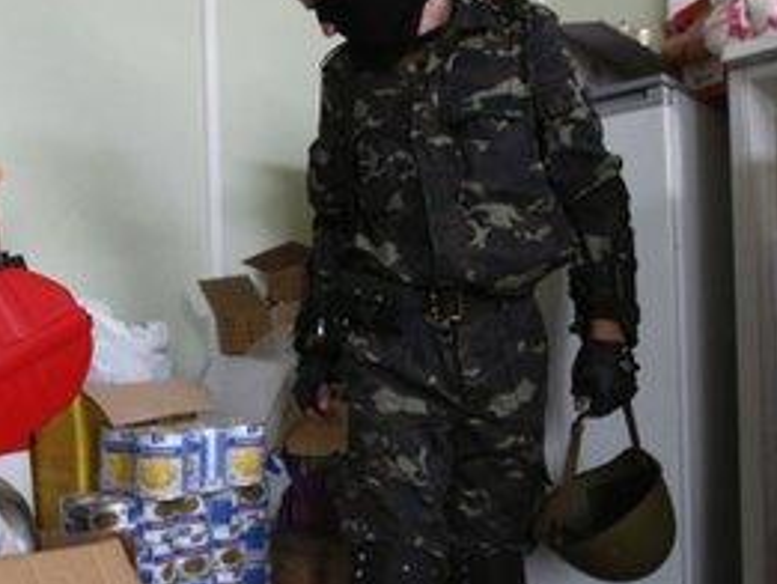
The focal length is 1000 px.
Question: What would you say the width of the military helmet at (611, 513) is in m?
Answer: 0.26 meters

